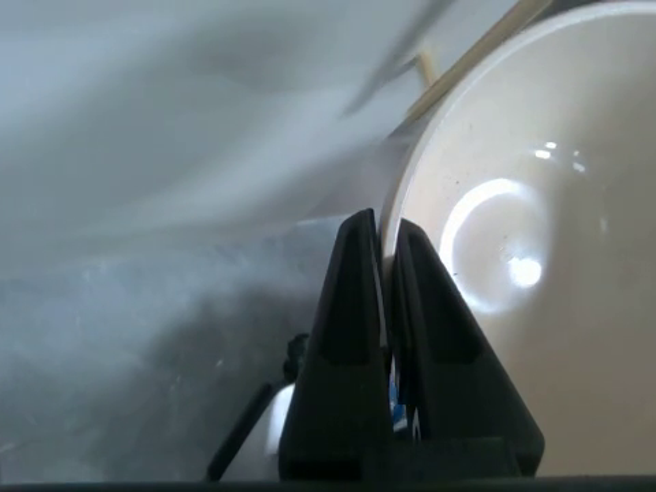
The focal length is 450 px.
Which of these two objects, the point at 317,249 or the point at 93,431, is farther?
the point at 317,249

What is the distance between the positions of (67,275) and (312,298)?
1.294 ft

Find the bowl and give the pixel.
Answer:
[596,260]

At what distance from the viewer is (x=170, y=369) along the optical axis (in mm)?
720

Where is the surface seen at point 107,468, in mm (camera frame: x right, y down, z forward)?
(-323, 326, 664)

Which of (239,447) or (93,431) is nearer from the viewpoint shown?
(239,447)

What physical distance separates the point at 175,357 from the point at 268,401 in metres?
0.250

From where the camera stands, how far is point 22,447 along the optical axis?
63.4cm

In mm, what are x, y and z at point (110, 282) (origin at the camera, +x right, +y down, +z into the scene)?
(-339, 57, 712)

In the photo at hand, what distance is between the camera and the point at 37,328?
0.667 m

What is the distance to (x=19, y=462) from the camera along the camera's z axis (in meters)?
0.630

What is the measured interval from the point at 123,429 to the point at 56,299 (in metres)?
0.219

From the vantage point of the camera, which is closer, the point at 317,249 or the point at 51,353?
the point at 51,353

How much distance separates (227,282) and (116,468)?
1.052 feet

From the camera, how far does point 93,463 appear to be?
65.9cm

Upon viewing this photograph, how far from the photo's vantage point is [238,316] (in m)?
0.774

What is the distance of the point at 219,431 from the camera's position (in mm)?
730

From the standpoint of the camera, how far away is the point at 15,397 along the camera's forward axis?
25.26 inches
